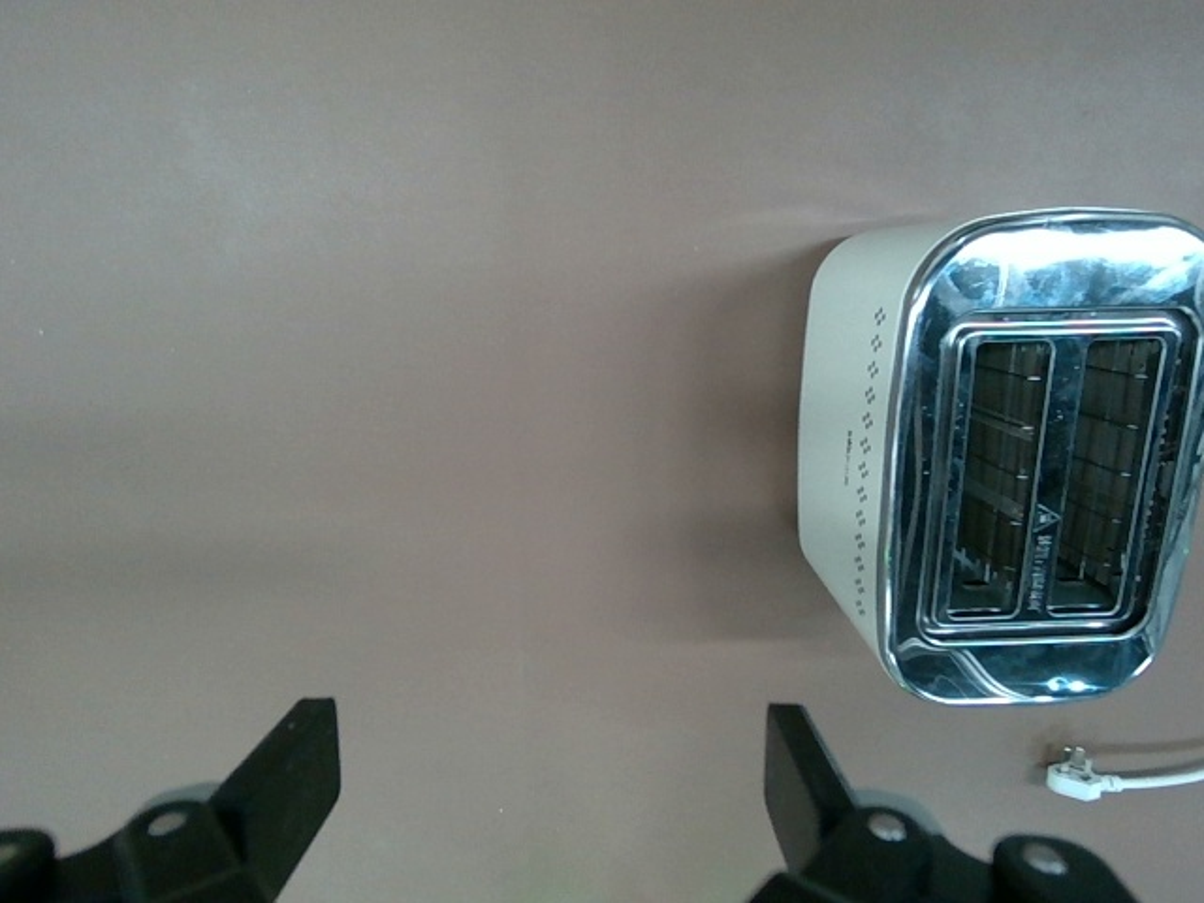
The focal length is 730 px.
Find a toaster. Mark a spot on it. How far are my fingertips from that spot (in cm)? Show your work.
Where the fingertips would meet: at (558, 719), depth ≈ 16.4 cm
Toaster: at (1001, 422), depth ≈ 36.2 cm
Forward = object depth - fingertip depth = 36.2 - 16.4 = 19.8 cm
Right of the fingertips ≈ 20.9 cm
Down from the fingertips ≈ -7.6 cm
Total distance = sqrt(forward^2 + right^2 + down^2) = sqrt(19.8^2 + 20.9^2 + (-7.6)^2) = 29.8 cm
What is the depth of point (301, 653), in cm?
55.7
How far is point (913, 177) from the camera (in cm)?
48.2
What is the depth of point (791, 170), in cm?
47.9
